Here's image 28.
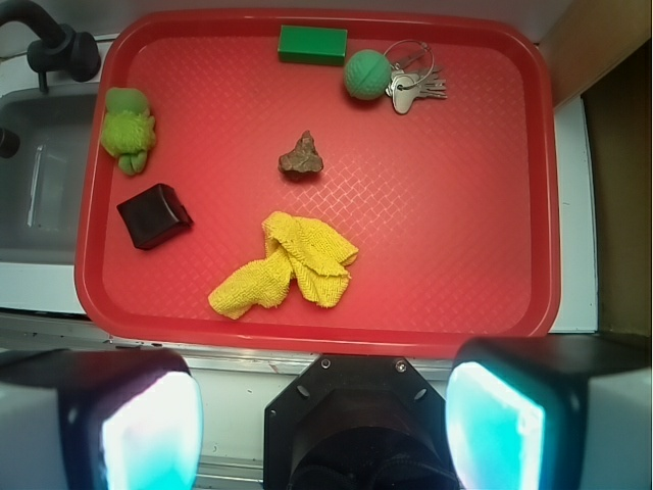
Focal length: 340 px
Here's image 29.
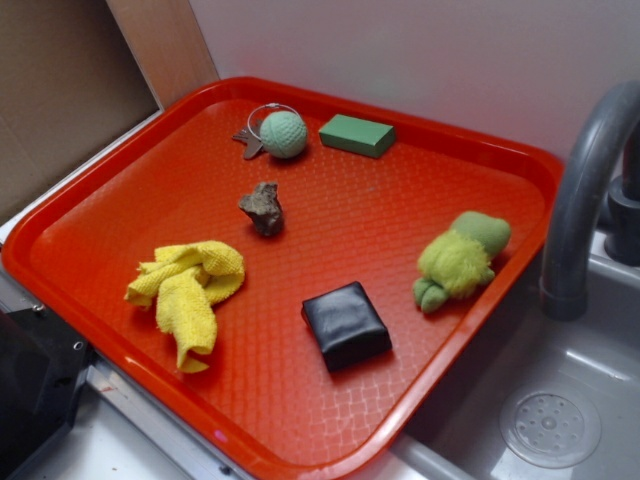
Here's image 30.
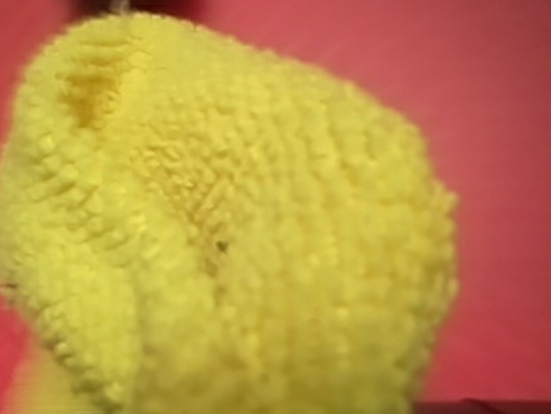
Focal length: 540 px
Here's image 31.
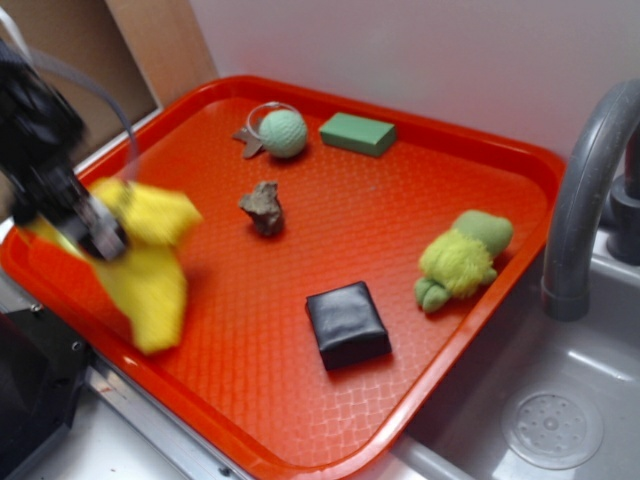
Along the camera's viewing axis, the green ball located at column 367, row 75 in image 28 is 28.0 cm out.
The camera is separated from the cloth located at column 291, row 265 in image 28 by 26.0 cm.
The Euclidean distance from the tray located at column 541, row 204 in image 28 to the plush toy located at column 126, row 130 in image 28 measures 36.3 cm.
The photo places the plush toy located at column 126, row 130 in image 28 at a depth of 27.9 cm.
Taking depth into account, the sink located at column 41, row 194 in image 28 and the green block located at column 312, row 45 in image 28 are 29.3 cm apart.
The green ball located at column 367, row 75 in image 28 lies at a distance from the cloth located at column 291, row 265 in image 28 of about 17.3 cm.
